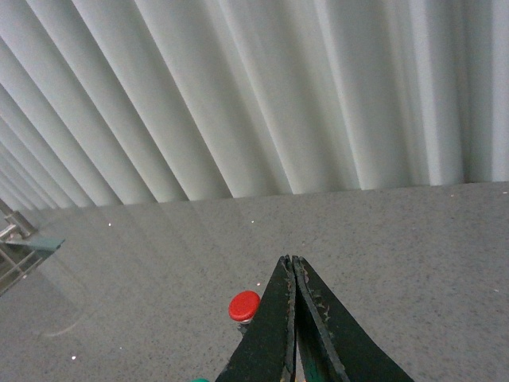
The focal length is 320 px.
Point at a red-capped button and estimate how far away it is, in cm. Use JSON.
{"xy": [244, 305], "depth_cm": 33.9}
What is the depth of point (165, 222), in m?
0.738
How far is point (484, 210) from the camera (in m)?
0.423
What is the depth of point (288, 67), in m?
0.524
